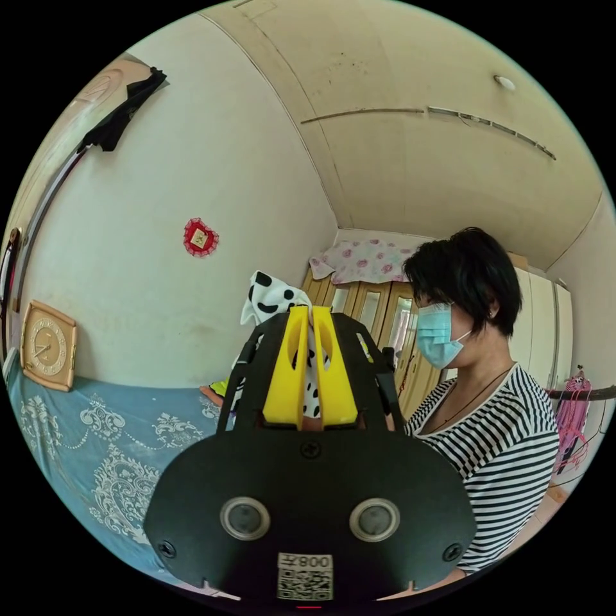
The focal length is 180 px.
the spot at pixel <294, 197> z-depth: 1.93 metres.
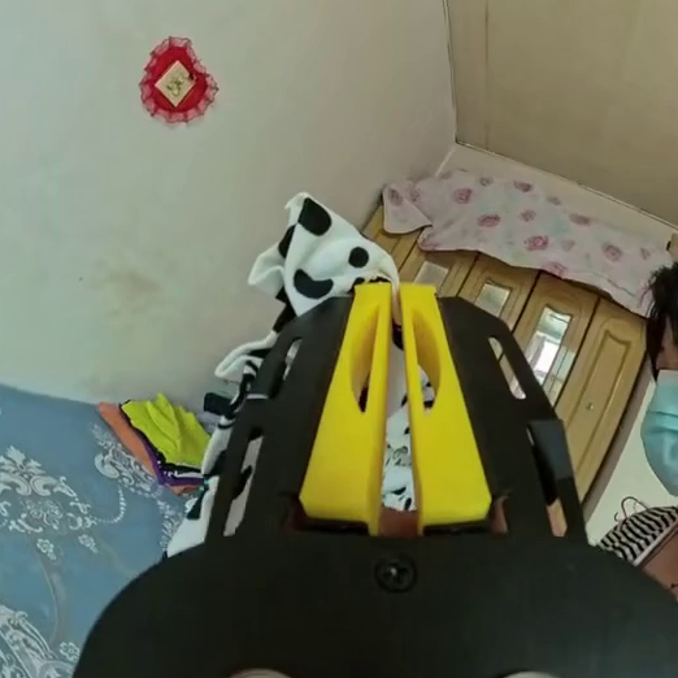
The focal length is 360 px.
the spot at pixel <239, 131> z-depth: 1.26 metres.
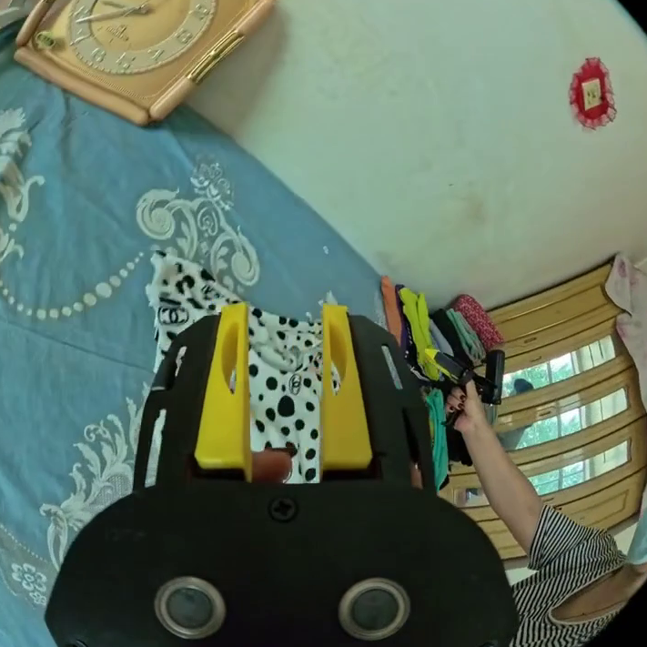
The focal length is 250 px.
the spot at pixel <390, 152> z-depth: 0.62 metres.
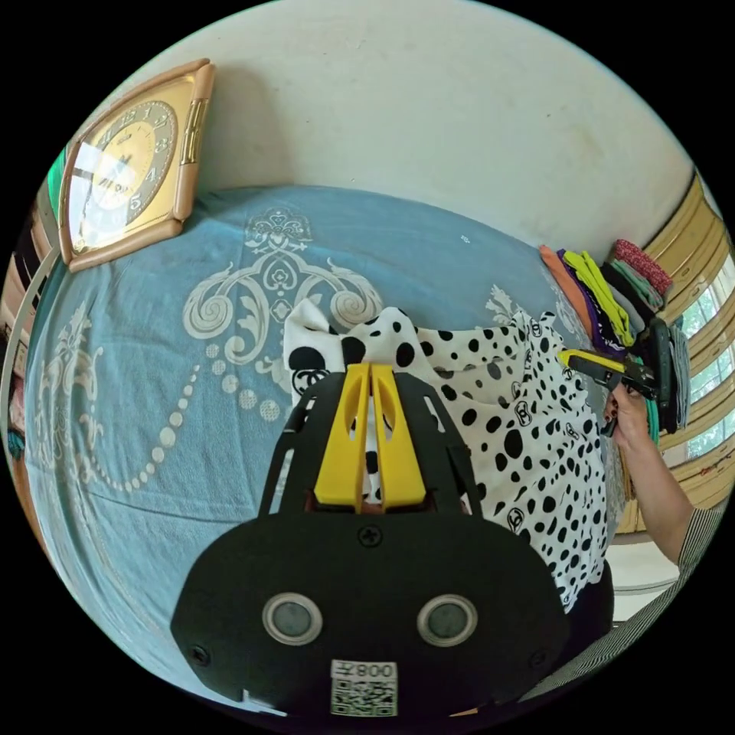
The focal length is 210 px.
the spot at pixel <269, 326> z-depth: 0.22 metres.
